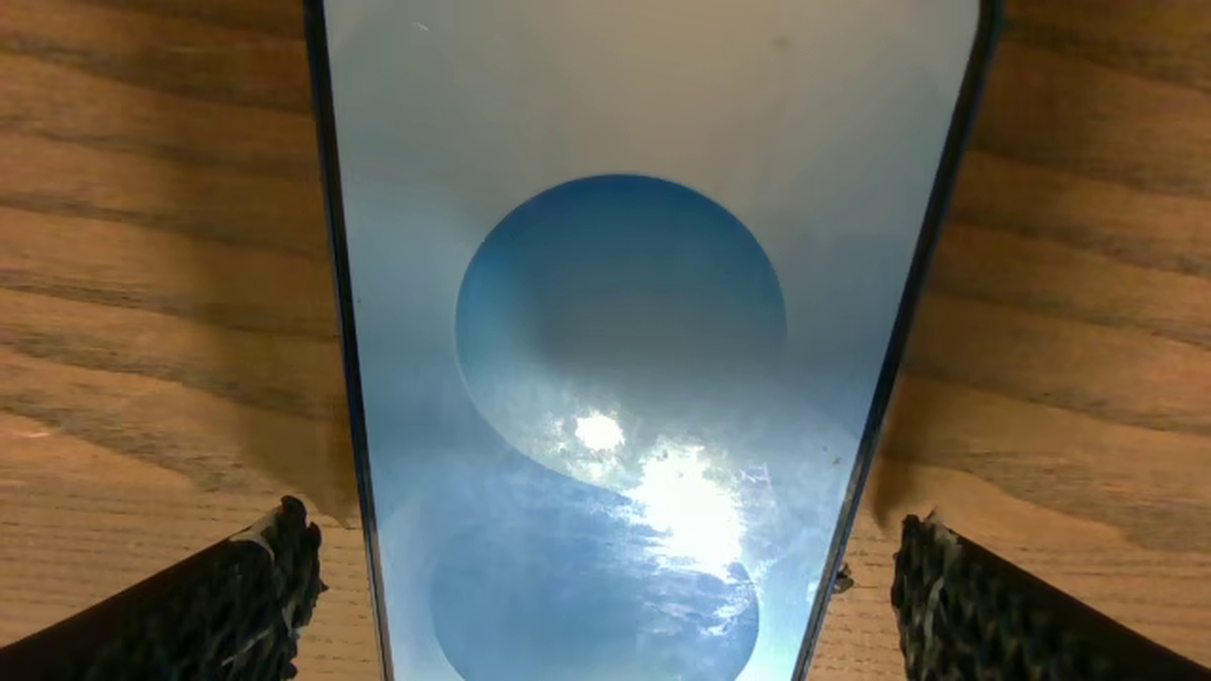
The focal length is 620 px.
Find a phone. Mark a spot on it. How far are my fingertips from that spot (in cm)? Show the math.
Where the fingertips would meet: pixel (604, 558), depth ~ 9.5 cm
Phone: pixel (636, 176), depth ~ 7.6 cm
Ahead = object depth - fingertip depth = 7.6 - 9.5 = -1.9 cm
Right of the fingertips ~ 0.4 cm
Down from the fingertips ~ -5.4 cm
Distance = sqrt(ahead**2 + right**2 + down**2) = sqrt((-1.9)**2 + 0.4**2 + (-5.4)**2) = 5.7 cm
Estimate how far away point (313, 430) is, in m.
0.098
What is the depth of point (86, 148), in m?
0.081
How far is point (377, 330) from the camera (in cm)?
8.5
